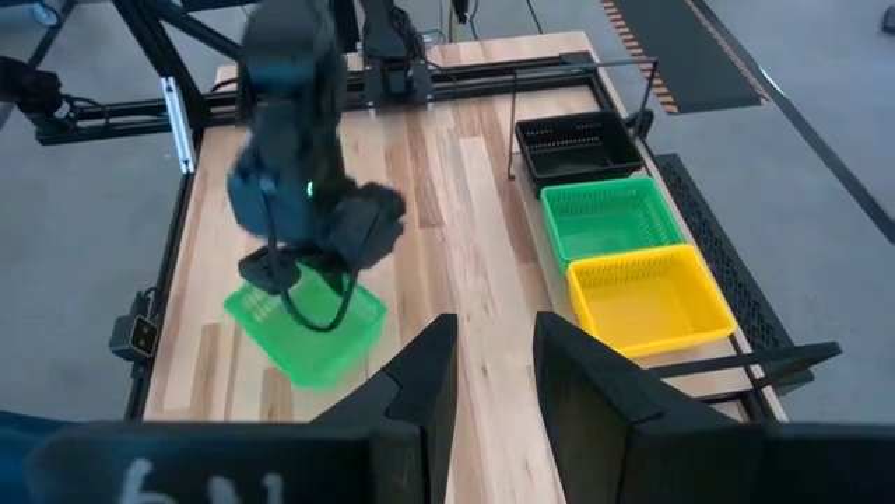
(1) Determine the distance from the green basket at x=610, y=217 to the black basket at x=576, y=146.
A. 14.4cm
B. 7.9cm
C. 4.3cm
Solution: A. 14.4cm
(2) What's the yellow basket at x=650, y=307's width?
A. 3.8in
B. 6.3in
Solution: B. 6.3in
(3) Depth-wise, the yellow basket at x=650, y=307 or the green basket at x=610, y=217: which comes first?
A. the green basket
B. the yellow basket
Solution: B. the yellow basket
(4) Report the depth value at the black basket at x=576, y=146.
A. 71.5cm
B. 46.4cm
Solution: A. 71.5cm
